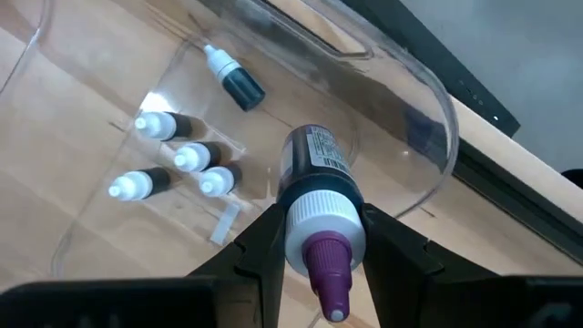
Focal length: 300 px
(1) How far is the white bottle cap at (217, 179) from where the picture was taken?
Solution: 0.171 m.
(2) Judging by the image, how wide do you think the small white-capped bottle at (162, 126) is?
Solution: 0.016 m.
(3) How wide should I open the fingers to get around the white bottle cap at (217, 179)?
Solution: 0.022 m.
